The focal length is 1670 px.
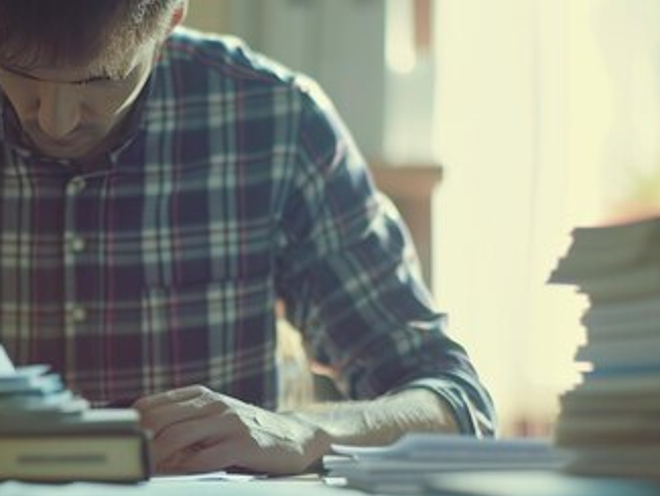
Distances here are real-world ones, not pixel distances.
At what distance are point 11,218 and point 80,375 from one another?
0.19 metres

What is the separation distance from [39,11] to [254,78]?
0.49 metres

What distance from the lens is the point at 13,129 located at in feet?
6.02

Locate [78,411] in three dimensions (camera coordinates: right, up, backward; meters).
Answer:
(-0.16, -0.10, -1.05)

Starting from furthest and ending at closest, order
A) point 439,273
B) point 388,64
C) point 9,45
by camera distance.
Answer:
point 439,273 > point 388,64 > point 9,45

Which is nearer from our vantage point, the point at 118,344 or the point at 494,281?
the point at 118,344

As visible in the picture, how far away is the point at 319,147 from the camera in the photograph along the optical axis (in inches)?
75.3

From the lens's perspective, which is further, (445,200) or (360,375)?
(445,200)

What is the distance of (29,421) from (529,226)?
2.05 metres

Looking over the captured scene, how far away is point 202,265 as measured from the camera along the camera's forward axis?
1896mm

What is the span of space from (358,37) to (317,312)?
67 centimetres

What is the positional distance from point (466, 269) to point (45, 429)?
2027 millimetres

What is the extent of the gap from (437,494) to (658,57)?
224 cm

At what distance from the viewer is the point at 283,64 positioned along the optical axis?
2451 mm

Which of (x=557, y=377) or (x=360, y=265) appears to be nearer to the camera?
(x=360, y=265)

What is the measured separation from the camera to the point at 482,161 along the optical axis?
3003 mm

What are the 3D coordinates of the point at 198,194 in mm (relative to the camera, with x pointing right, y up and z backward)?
(-151, 62, -1905)

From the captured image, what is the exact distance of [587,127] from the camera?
305 cm

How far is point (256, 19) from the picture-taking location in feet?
8.07

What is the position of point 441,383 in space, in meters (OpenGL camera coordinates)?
(0.11, -0.14, -1.72)

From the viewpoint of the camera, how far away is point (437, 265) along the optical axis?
3003mm

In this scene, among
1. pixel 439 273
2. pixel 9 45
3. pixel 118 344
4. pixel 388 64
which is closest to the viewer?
pixel 9 45

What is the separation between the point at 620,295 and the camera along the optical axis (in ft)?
3.48
